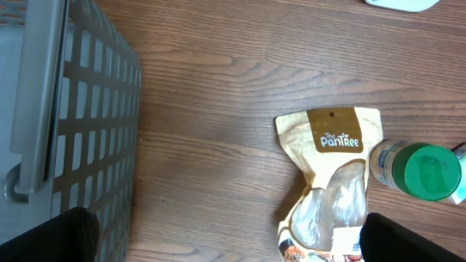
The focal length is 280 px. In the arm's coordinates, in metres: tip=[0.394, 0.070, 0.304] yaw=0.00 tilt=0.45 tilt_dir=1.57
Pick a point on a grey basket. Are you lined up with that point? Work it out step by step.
Grey basket: at (45, 68)
Spot straight below the gripper: (226, 147)
Error right in the picture ≈ -0.087 m
Error up in the picture ≈ 0.061 m
Picture right, in the arm's axes = (cos(yaw), sin(yaw)) = (cos(0.00), sin(0.00)) = (1.000, 0.000)
Picture up, in the arm's axes = (-sin(yaw), cos(yaw)) = (0.000, 1.000)
Move = error right × picture right + error up × picture up = -0.087 × (1.000, 0.000) + 0.061 × (0.000, 1.000) = (-0.087, 0.061) m
Goal = tip + move = (0.394, 0.070) + (-0.087, 0.061) = (0.307, 0.131) m
Distance to move = √((-0.087)² + 0.061²) = 0.106 m
Lined up (within 0.02 m)? 0.106 ≥ 0.02, so no
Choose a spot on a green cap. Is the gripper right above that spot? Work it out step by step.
Green cap: at (426, 165)
Spot straight below the gripper: (226, 147)
Error right in the picture ≈ 0.231 m
Error up in the picture ≈ -0.011 m
Picture right, in the arm's axes = (cos(yaw), sin(yaw)) = (cos(0.00), sin(0.00)) = (1.000, 0.000)
Picture up, in the arm's axes = (-sin(yaw), cos(yaw)) = (0.000, 1.000)
Move = error right × picture right + error up × picture up = 0.231 × (1.000, 0.000) + (-0.011) × (0.000, 1.000) = (0.231, -0.011) m
Goal = tip + move = (0.394, 0.070) + (0.231, -0.011) = (0.625, 0.059) m
Distance to move = √(0.231² + (-0.011)²) = 0.231 m
Lined up (within 0.02 m)? 0.231 ≥ 0.02, so no
